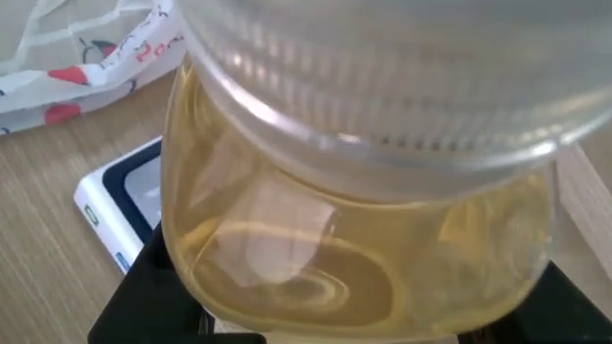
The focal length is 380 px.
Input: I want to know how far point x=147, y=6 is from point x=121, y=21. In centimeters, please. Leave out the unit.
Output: 3.3
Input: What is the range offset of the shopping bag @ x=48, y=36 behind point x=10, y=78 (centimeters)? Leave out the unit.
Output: 6.6
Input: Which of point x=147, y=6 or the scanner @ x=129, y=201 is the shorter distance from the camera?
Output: scanner @ x=129, y=201
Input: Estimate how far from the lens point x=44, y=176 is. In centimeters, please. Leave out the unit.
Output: 28.8
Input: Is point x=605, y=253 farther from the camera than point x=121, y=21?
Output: No.
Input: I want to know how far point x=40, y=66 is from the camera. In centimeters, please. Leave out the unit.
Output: 30.8
